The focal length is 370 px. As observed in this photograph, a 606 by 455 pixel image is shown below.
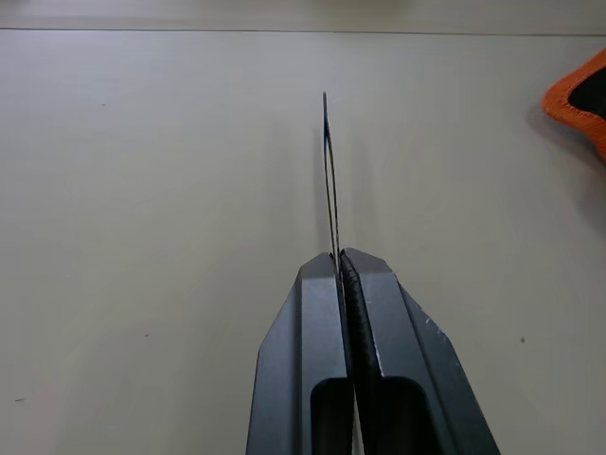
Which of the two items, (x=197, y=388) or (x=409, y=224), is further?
(x=409, y=224)

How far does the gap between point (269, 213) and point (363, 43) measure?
120 mm

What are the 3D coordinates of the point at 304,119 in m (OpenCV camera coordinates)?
(0.000, -0.044, 0.153)

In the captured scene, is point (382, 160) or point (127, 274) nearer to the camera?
point (127, 274)

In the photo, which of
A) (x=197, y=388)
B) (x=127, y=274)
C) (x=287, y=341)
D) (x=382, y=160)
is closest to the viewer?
(x=287, y=341)

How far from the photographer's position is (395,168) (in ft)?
0.454

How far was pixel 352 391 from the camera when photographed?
61 millimetres

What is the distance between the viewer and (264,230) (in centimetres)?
12.0

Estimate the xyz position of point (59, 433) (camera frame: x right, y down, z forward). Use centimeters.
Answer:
(-5.7, 4.8, 8.6)

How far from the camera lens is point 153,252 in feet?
0.375

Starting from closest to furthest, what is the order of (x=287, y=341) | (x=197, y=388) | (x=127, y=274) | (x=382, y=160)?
(x=287, y=341) < (x=197, y=388) < (x=127, y=274) < (x=382, y=160)

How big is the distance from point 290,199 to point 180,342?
0.057m

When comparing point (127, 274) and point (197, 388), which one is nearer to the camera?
point (197, 388)

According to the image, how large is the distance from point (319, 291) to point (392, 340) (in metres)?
0.017

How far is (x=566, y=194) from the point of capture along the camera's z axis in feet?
0.431

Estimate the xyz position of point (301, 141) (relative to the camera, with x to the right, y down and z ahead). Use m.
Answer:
(-0.001, -0.033, 0.146)

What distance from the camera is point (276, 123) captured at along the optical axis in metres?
0.151

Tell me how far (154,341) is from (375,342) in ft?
0.205

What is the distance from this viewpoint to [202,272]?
0.362 ft

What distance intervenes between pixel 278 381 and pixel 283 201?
7.5cm

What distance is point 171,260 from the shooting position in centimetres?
11.3

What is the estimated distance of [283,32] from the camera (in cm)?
19.7

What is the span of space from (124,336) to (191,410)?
0.030 meters
